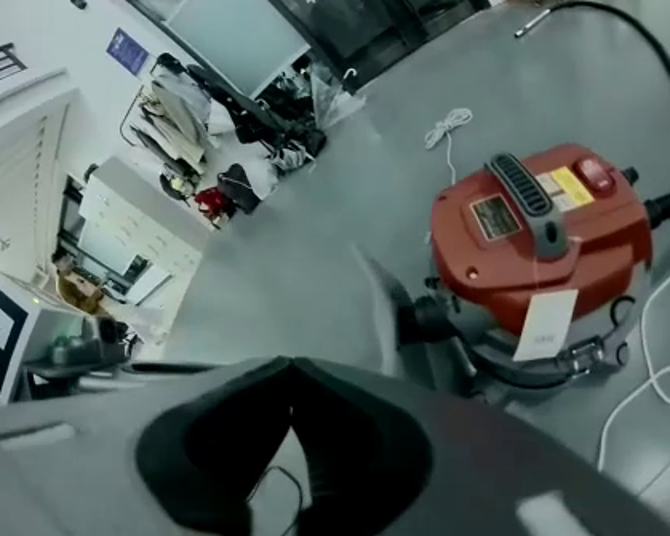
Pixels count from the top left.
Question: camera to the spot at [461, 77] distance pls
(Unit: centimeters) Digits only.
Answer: 116

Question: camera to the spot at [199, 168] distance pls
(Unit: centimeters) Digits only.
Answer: 192

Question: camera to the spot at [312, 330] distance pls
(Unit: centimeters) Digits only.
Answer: 95

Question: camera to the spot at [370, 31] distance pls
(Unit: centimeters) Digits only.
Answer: 168

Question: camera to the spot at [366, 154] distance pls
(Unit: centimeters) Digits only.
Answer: 136

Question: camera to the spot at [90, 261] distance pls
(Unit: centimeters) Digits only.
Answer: 396

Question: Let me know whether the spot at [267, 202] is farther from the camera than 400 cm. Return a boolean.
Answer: false

